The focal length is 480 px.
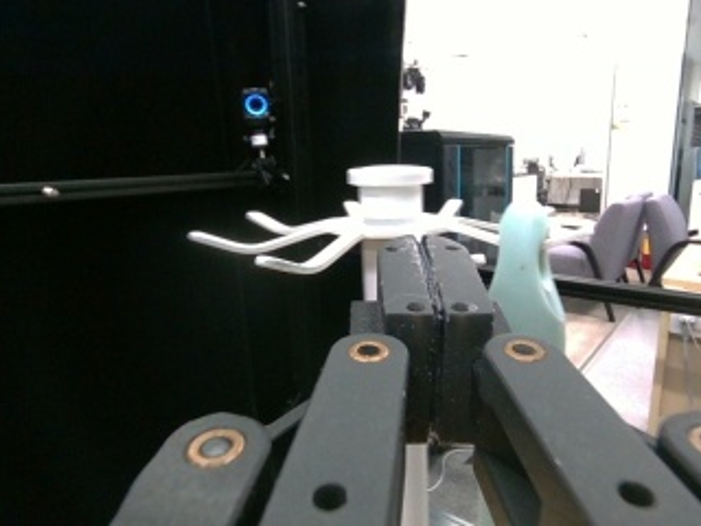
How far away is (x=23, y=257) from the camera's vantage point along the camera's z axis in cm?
100.0

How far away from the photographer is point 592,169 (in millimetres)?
4360

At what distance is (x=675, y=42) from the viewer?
3767mm

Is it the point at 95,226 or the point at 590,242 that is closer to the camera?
the point at 95,226

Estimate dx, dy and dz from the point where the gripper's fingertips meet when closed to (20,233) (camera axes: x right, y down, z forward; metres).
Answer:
(-0.666, -0.065, 0.881)

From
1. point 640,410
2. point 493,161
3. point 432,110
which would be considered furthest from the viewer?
point 432,110

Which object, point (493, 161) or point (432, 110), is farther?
point (432, 110)

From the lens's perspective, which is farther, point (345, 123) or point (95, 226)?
point (345, 123)

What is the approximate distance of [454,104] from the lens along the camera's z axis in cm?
476.0

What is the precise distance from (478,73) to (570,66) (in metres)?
0.87

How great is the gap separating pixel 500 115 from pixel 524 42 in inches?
27.71

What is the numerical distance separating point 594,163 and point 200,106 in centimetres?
415.2

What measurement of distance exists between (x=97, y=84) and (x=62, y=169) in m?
0.20

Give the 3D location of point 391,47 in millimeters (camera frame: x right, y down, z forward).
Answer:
(109, -571, 1250)

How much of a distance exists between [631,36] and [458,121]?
1687 mm

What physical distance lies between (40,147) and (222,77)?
480mm

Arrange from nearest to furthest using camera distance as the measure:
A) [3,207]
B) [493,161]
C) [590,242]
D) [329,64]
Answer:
[3,207] < [329,64] < [493,161] < [590,242]

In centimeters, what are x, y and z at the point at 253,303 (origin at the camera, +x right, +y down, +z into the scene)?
(-28.0, 11.8, 141.7)

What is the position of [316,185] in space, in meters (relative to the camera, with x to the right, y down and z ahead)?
(-0.098, -0.233, 1.443)

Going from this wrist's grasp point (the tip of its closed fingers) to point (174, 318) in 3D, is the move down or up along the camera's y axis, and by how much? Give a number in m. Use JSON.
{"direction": "down", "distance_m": 0.136}

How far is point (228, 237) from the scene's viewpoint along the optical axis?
1337 millimetres

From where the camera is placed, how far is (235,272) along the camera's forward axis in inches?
53.72

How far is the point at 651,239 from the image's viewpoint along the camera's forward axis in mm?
3044

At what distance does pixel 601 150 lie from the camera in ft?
14.08

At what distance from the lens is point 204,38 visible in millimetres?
1242

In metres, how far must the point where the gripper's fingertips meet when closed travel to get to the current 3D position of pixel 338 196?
1.32

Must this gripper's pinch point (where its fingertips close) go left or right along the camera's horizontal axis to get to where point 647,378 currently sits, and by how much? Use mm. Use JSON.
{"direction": "right", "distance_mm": 1416}
